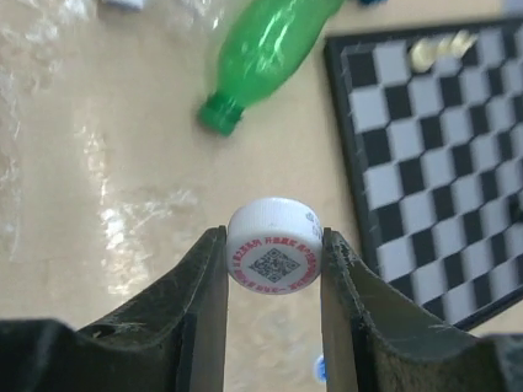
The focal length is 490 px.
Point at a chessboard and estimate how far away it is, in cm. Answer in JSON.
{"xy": [444, 107], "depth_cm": 47.7}
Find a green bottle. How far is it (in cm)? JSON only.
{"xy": [275, 33], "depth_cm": 35.2}
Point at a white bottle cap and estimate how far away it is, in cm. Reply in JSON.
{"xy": [275, 234], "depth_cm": 13.2}
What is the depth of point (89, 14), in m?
0.340
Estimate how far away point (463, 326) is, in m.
0.495
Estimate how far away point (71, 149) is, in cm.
33.6
